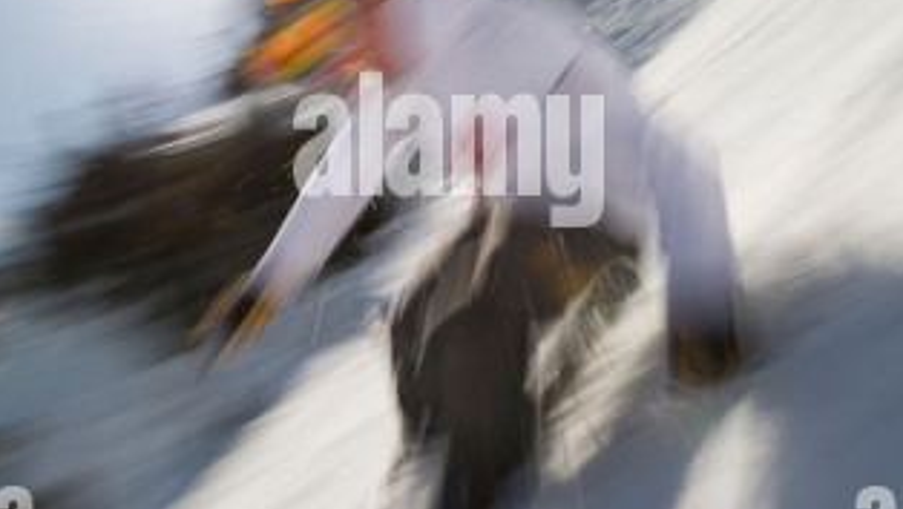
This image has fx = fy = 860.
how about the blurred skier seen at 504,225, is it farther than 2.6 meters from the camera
No.
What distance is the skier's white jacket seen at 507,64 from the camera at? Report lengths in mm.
1325 millimeters.
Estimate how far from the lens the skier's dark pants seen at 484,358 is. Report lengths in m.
1.259 meters.
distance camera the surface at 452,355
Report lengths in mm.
1251 millimeters.
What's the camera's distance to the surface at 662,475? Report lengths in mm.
1203 millimeters.
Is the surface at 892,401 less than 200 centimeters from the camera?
Yes.
